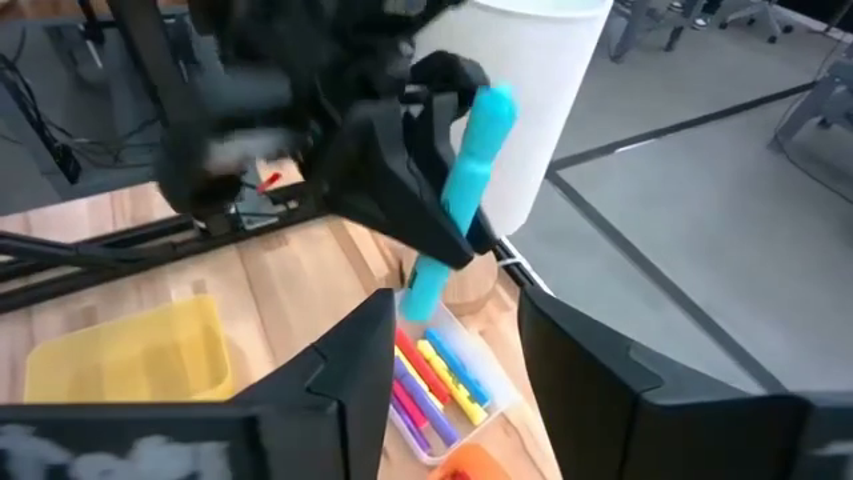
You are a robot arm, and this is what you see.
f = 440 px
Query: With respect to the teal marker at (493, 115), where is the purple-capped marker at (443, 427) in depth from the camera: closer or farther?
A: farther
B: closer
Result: A
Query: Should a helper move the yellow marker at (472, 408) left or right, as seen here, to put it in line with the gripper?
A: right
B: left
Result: B
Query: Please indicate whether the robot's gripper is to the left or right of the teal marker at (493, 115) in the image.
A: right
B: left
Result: B
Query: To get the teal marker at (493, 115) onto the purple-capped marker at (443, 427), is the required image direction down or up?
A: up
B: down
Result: B
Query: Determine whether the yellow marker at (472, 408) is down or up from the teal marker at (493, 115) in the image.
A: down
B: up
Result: A
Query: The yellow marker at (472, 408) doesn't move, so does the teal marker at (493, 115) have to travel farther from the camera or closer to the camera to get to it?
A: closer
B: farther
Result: B
